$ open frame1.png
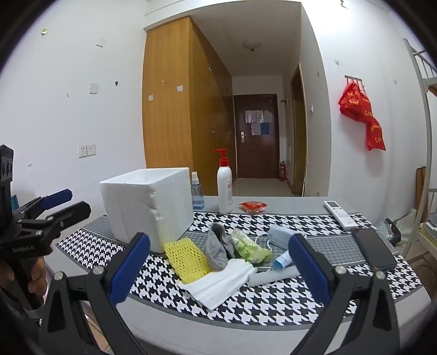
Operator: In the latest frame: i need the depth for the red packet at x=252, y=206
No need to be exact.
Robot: approximately 51 cm
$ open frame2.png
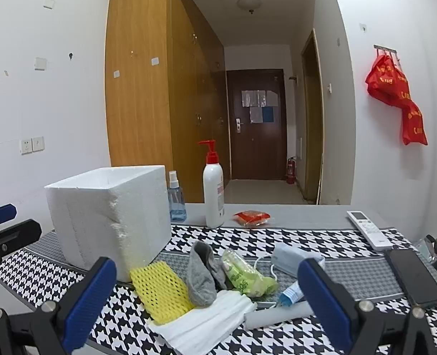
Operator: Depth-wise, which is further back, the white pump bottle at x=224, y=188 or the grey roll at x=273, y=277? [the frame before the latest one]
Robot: the white pump bottle
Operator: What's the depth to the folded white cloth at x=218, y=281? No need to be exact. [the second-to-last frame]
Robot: approximately 24 cm
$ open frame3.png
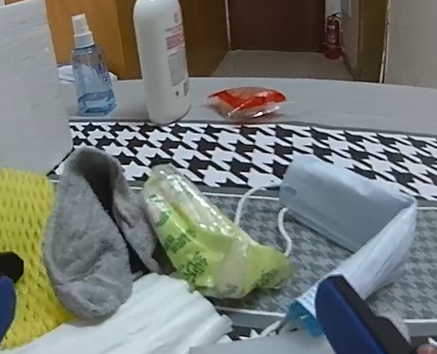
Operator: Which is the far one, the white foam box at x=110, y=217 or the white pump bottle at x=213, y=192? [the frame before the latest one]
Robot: the white pump bottle
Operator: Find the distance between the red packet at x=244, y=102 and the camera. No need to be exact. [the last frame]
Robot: approximately 38 cm
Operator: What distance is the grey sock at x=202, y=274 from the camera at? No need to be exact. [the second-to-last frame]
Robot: approximately 27 cm
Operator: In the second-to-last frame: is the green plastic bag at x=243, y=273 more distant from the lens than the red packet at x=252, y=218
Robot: no
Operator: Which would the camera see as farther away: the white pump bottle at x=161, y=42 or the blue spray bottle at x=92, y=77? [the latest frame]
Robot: the blue spray bottle
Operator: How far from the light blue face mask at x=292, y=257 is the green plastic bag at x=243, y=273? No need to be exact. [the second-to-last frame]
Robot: approximately 9 cm
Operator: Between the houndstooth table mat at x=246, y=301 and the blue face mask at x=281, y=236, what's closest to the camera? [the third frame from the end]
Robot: the houndstooth table mat
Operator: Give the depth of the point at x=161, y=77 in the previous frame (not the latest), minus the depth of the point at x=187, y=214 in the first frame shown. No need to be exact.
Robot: 102 cm
